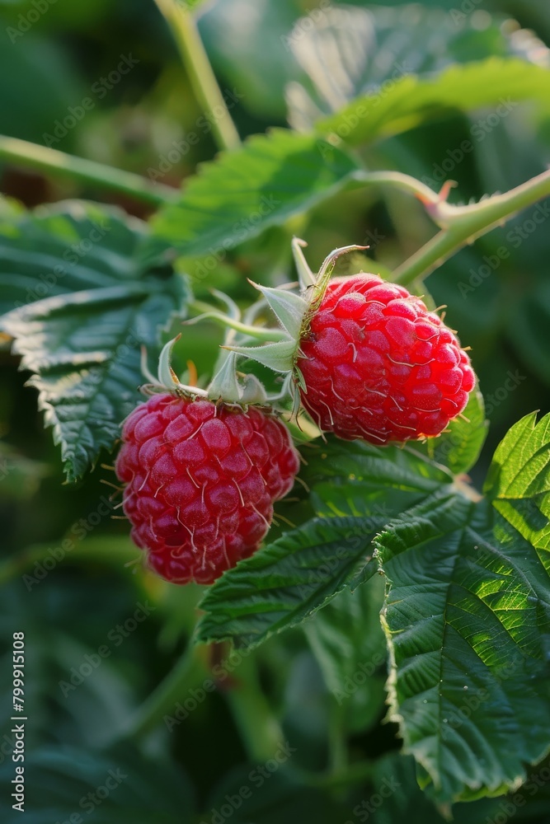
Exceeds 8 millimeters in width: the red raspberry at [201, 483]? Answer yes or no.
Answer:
Yes
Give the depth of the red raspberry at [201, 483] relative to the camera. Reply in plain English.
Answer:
135 millimeters from the camera.
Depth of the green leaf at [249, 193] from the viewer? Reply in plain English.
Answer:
171 millimeters, roughly.
